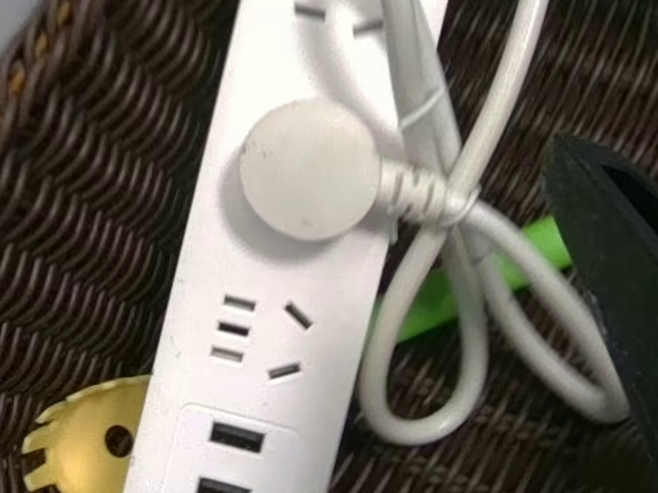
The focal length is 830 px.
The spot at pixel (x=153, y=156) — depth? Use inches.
9.3 in.
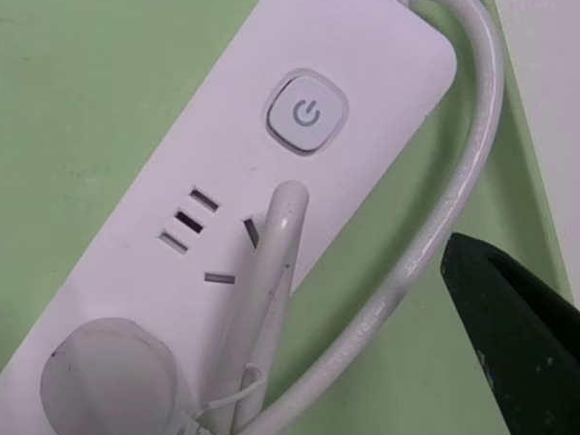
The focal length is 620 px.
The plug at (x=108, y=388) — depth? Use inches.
5.3 in.
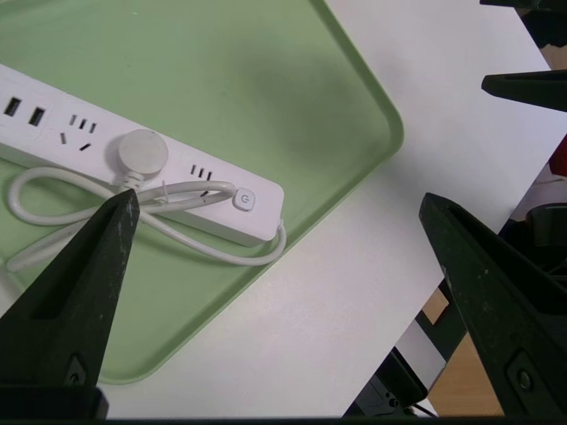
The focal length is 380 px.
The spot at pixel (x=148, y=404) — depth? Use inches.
9.8 in.
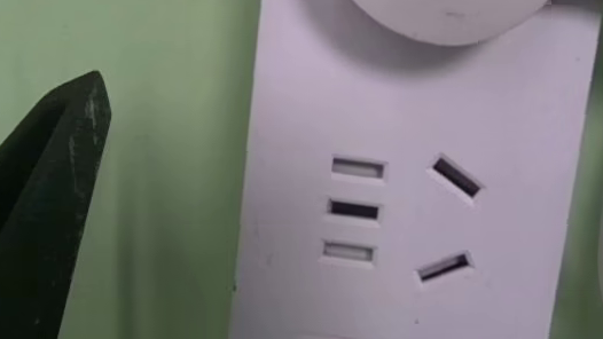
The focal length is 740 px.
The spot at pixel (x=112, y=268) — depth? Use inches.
5.9 in.
